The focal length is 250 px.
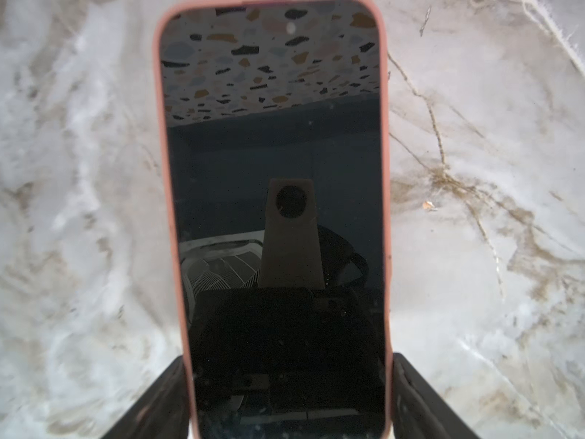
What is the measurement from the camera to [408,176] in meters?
0.127

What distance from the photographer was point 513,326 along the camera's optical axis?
4.99 inches

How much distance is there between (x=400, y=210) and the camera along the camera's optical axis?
12.6 cm

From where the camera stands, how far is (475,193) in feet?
0.419

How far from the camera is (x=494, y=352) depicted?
126 mm

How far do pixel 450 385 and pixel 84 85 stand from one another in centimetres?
23.3

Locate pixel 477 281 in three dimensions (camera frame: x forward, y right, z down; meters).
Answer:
(0.127, 0.096, 0.030)

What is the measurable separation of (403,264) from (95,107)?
17.1cm

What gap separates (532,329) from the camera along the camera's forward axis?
0.416 feet

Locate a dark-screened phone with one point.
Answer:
[272, 171]

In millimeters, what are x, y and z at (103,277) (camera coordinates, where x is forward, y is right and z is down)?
(122, -94, 27)

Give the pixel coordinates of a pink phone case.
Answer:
(385, 152)

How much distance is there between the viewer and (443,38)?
12.9 cm

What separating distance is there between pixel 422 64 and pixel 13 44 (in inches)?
7.93

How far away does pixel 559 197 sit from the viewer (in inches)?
5.08
